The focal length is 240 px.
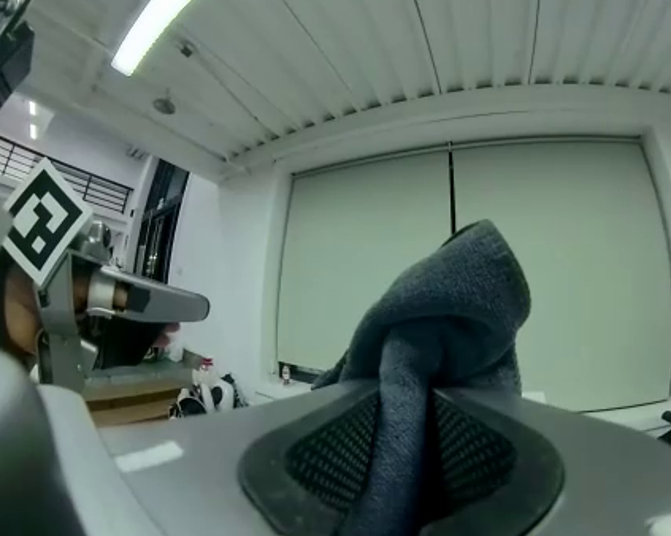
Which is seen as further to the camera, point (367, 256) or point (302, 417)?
point (367, 256)

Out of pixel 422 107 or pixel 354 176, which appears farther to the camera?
pixel 354 176

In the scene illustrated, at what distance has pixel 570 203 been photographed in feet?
3.604

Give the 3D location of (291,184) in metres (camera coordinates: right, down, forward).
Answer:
(-0.501, -0.885, 2.569)

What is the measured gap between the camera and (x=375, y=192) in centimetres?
200.1

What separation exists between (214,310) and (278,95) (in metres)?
2.207

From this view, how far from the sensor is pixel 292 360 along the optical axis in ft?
7.315

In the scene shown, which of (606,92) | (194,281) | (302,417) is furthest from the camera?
(194,281)

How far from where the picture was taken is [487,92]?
130.9 cm

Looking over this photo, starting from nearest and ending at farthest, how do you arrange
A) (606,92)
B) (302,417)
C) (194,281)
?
1. (302,417)
2. (606,92)
3. (194,281)

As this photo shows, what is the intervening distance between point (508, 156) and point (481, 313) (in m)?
2.015

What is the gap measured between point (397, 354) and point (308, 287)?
7.089 ft

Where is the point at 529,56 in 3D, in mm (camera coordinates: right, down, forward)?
(1174, -1481, 910)

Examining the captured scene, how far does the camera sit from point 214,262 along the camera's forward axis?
2.791 metres

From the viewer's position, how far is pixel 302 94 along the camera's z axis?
1768 millimetres

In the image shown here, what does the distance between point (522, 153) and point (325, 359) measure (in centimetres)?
235.5

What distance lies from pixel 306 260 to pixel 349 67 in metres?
1.641

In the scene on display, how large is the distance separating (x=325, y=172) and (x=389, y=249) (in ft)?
3.610

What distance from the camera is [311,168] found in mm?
2462

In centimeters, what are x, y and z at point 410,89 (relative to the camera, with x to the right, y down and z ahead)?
(50.3, -142.9, 155.8)

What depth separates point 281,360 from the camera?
230.7cm

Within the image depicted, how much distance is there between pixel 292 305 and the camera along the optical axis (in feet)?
7.584

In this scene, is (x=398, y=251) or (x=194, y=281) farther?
(x=194, y=281)
